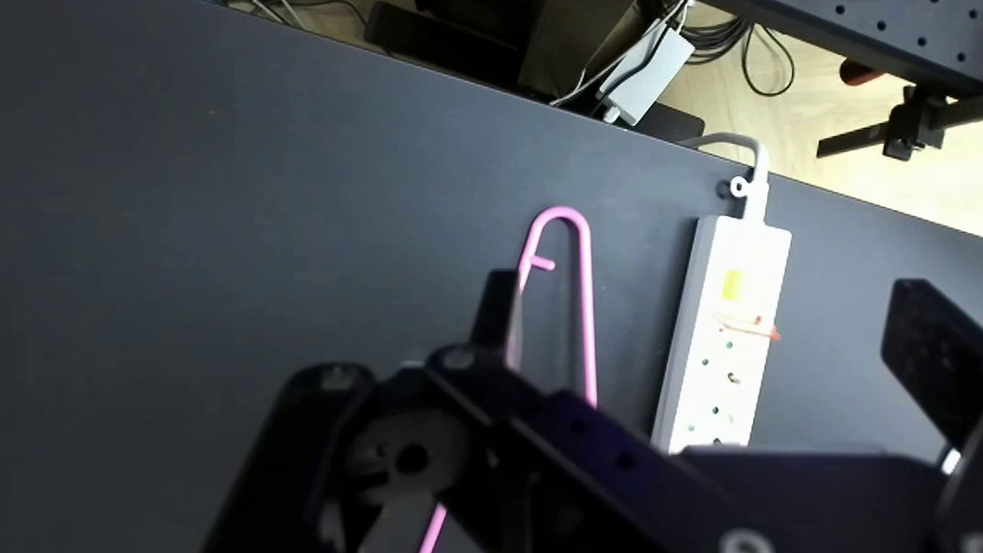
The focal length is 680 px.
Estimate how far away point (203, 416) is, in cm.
40.3
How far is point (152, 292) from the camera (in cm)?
39.8
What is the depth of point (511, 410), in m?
0.096
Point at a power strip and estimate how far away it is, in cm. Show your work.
Pixel: (726, 332)
Edges: (683, 292), (775, 312)
Apparent size = √((775 - 683)² + (312 - 292)²) = 94 px
Physical size ≈ 5.9 cm
Depth = focal length · physical size / apparent size = 680 · 5.9 / 94 = 42.7 cm
